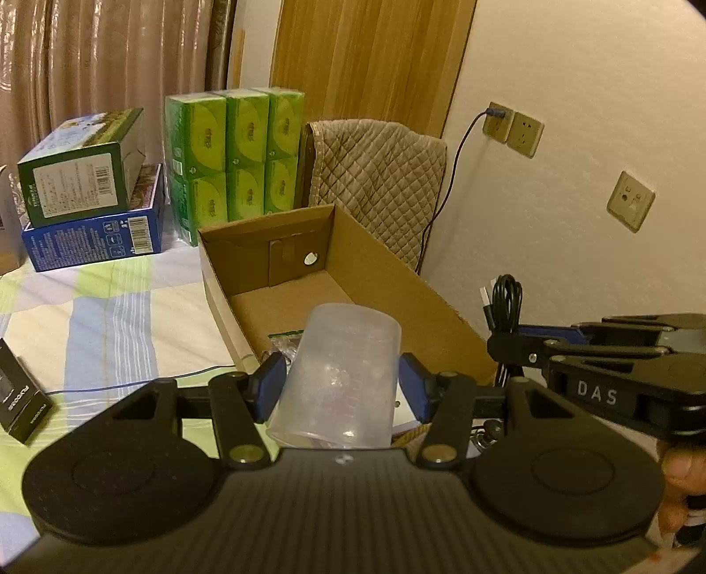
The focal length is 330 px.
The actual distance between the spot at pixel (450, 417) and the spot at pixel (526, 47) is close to 33 in.
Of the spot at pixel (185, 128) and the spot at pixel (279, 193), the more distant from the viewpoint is the spot at pixel (279, 193).
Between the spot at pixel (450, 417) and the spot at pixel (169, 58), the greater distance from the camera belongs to the spot at pixel (169, 58).
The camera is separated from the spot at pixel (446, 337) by 15 in.
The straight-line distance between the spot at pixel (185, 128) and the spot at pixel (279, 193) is 10 in.
